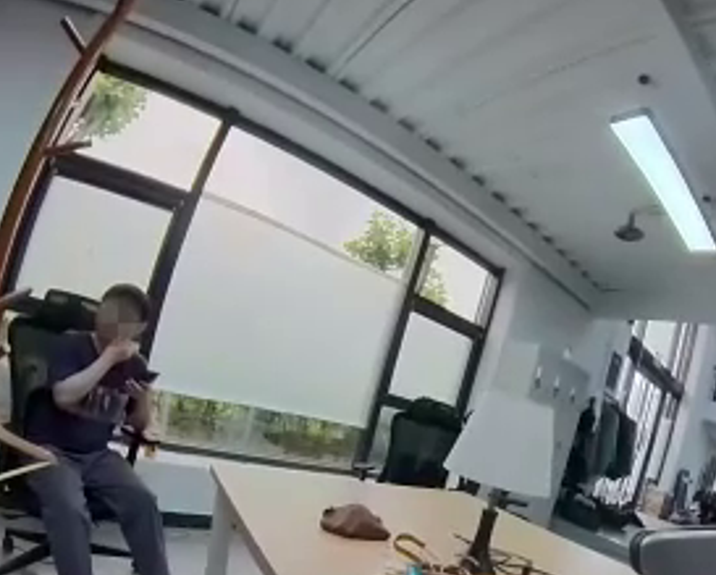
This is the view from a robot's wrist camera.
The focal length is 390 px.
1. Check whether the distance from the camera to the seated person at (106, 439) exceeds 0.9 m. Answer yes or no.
yes
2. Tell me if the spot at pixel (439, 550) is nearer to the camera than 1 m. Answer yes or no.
yes
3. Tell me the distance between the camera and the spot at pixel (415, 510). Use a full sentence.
The camera sees the spot at pixel (415, 510) at a depth of 0.95 m.
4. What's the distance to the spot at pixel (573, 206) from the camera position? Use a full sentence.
The camera's distance to the spot at pixel (573, 206) comes out to 2.94 m.
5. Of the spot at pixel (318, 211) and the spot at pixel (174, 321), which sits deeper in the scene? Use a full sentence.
Out of the spot at pixel (318, 211) and the spot at pixel (174, 321), the one further from the camera is the spot at pixel (318, 211).
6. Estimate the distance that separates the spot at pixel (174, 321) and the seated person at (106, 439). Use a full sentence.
Going straight from the spot at pixel (174, 321) to the seated person at (106, 439) covers 1.12 m.
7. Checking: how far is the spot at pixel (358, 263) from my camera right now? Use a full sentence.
The spot at pixel (358, 263) lies at roughly 3.15 m from the camera.
